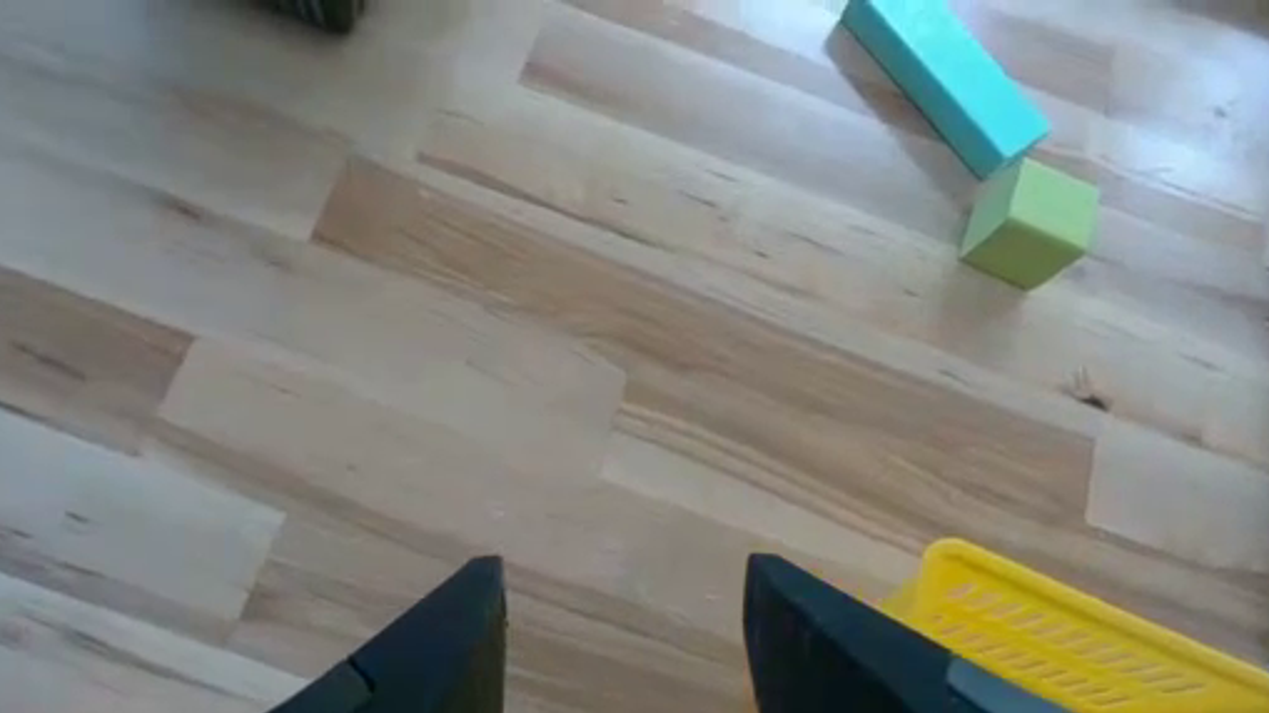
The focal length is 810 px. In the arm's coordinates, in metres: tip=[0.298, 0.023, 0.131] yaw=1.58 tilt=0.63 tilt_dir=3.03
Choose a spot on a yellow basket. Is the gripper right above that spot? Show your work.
Yellow basket: at (1065, 661)
Going straight down, the gripper lands at: (553, 637)
Gap right in the image ≈ 0.152 m
Gap up in the image ≈ -0.008 m
Image right, in the arm's axes = (cos(yaw), sin(yaw)) = (cos(1.58), sin(1.58)) = (-0.009, 1.000)
Image up, in the arm's axes = (-sin(yaw), cos(yaw)) = (-1.000, -0.009)
Move = gap right · image right + gap up · image up = 0.152 · (-0.009, 1.000) + (-0.008) · (-1.000, -0.009) = (0.007, 0.152) m
New position = tip + move = (0.298, 0.023) + (0.007, 0.152) = (0.305, 0.175) m
Distance to move = √(0.007² + 0.152²) = 0.152 m
Lined up (within 0.02 m)? 0.152 ≥ 0.02, so no
